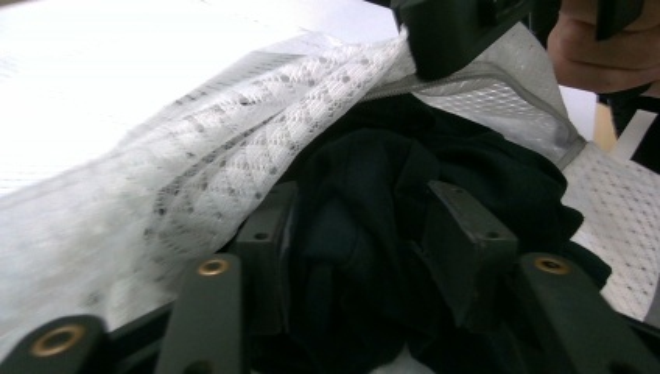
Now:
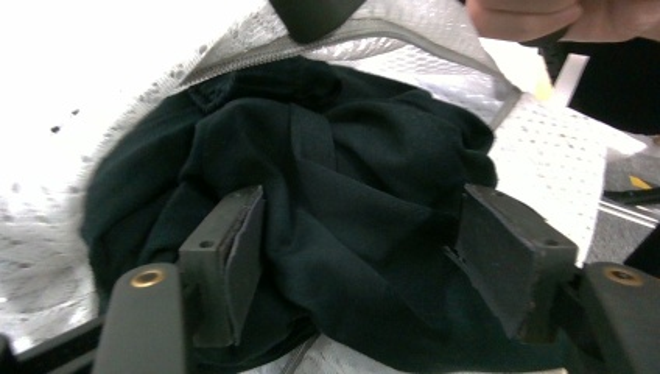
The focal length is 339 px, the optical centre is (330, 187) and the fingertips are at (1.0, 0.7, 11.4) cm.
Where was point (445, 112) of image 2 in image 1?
[523, 155]
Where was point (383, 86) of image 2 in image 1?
[461, 125]
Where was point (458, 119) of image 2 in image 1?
[535, 162]
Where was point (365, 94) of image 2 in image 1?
[447, 131]
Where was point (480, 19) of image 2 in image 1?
[562, 69]
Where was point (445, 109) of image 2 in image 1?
[522, 152]
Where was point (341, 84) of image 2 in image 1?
[435, 121]
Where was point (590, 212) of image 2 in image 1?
[653, 268]
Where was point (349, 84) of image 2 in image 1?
[435, 121]
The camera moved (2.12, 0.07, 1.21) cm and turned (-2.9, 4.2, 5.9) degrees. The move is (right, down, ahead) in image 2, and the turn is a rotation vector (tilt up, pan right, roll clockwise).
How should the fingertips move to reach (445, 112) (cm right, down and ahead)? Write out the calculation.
In image 1: (523, 155)
Lens distortion: small
Without the rotation = (523, 155) rotated by (2.9, -4.2, -5.9) degrees = (488, 121)
Shift in x = 488 − 445 = 43 px
Pixels from centre = 488 − 330 = 158 px
Depth = (focal length × move right − pixels from centre × move ahead) / shift = (339 × 2.12 − 158 × 1.21) / 43 = (718.68 − 191.18) / 43 = 527.5 / 43 = 12.3 cm
Right of the camera = (x − centre x) × depth / focal length = (445 − 330) × 12.3 / 339 = 4.2 cm
Down from the camera = (y − centre y) × depth / focal length = (112 − 187) × 12.3 / 339 = -2.7 cm
From the fingertips = (right, down, depth) − fingertips = (4.2, -2.7, 12.3) − (1.0, 0.7, 11.4) = (3.2, -3.4, 0.9) cm
Between the fingers? no
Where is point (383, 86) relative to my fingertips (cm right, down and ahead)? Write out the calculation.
In image 1: (461, 125)
Lens distortion: small
Without the rotation = (461, 125) rotated by (2.9, -4.2, -5.9) degrees = (427, 97)
Shift in x = 427 − 383 = 44 px
Pixels from centre = 427 − 330 = 97 px
Depth = (focal length × move right − pixels from centre × move ahead) / shift = (339 × 2.12 − 97 × 1.21) / 44 = (718.68 − 117.37) / 44 = 601.31 / 44 = 13.7 cm
Right of the camera = (x − centre x) × depth / focal length = (383 − 330) × 13.7 / 339 = 2.1 cm
Down from the camera = (y − centre y) × depth / focal length = (86 − 187) × 13.7 / 339 = -4.1 cm
From the fingertips = (right, down, depth) − fingertips = (2.1, -4.1, 13.7) − (1.0, 0.7, 11.4) = (1.1, -4.8, 2.3) cm
Between the fingers? no
